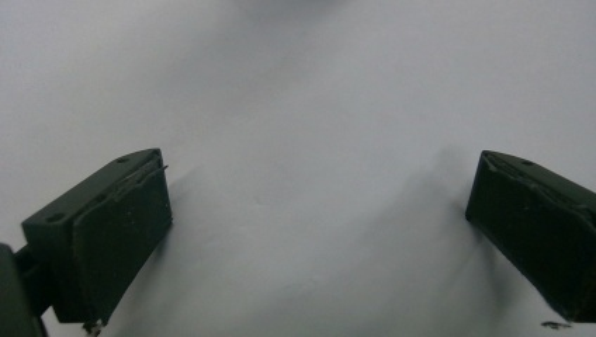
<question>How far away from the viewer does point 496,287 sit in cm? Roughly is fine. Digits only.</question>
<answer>9</answer>
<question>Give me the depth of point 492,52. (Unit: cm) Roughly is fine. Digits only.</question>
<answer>12</answer>
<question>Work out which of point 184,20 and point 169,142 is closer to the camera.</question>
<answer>point 169,142</answer>
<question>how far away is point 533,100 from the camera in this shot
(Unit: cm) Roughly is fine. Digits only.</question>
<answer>11</answer>
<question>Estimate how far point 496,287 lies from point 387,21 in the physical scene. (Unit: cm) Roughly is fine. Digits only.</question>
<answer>11</answer>
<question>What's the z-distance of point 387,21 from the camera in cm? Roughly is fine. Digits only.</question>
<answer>13</answer>
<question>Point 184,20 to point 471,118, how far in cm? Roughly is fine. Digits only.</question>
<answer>12</answer>
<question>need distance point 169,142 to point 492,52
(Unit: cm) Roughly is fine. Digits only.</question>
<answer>13</answer>
